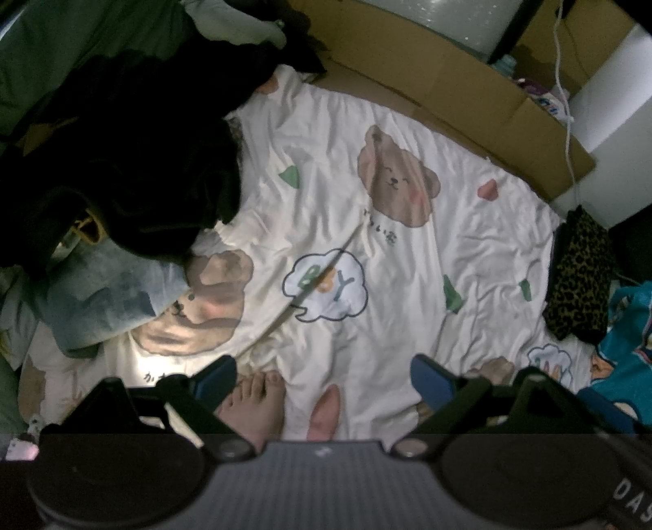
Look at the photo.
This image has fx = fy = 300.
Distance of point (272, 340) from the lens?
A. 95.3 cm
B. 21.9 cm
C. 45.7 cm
C

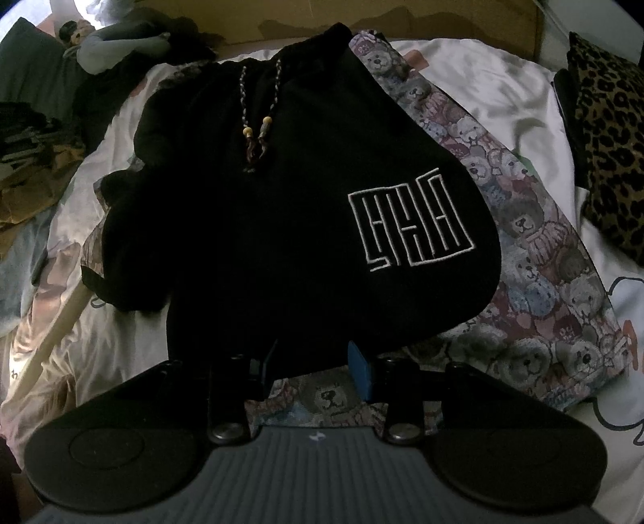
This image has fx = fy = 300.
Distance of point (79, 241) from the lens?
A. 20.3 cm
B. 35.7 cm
B

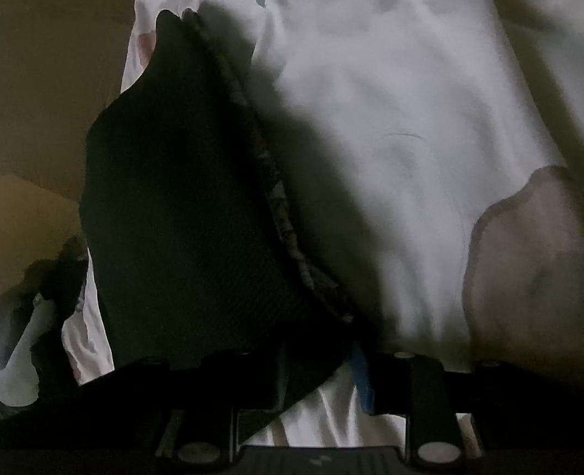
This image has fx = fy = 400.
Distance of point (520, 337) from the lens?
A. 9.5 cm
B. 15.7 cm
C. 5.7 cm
A

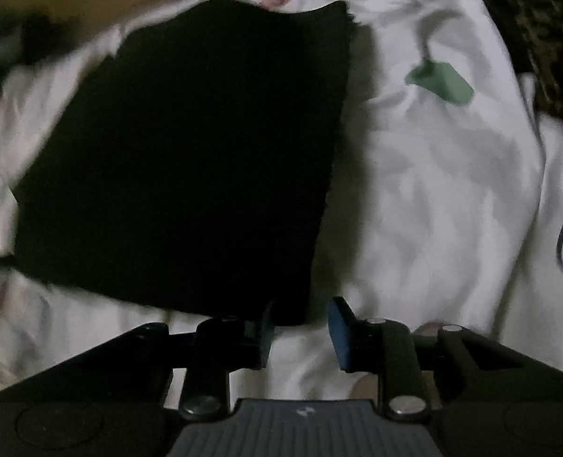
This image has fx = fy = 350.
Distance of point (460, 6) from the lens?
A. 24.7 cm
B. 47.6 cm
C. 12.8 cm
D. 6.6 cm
A

